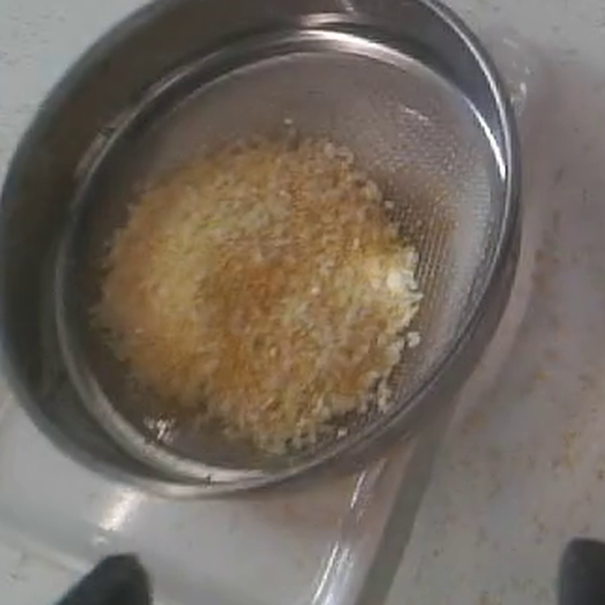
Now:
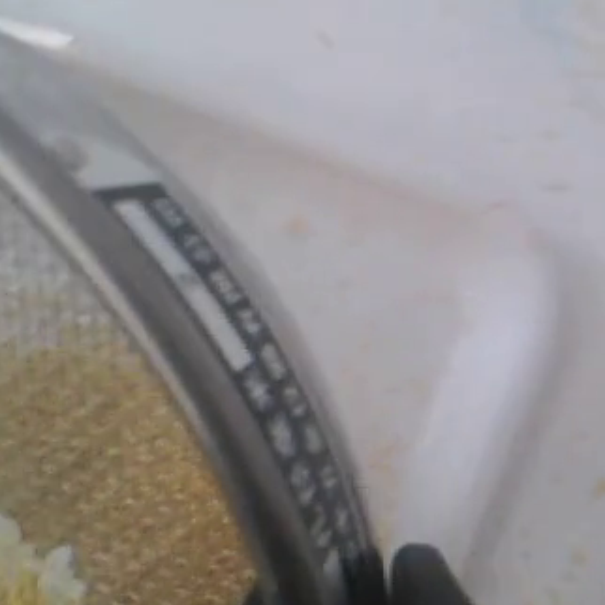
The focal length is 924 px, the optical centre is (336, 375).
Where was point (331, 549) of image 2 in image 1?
moved
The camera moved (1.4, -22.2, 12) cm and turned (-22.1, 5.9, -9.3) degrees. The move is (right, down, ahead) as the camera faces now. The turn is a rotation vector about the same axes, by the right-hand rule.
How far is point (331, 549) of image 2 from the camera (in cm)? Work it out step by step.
Match in image 1: it moved, so can't triangulate
Estimated depth ≈ 8.9 cm
